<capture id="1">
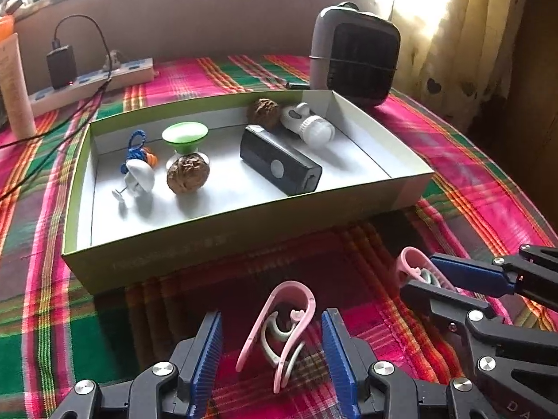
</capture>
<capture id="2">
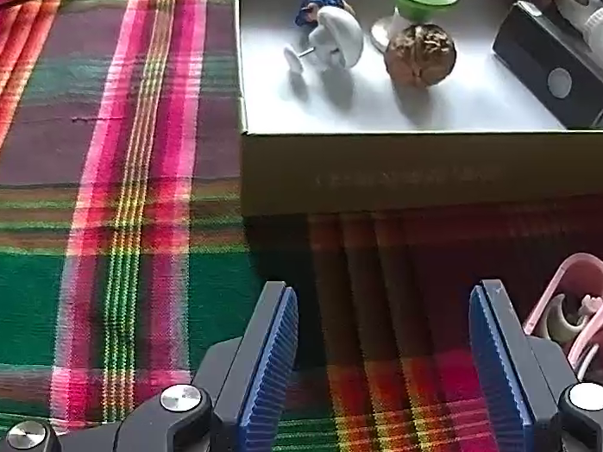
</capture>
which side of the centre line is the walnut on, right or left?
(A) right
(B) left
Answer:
A
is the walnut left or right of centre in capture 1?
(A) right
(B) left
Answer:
B
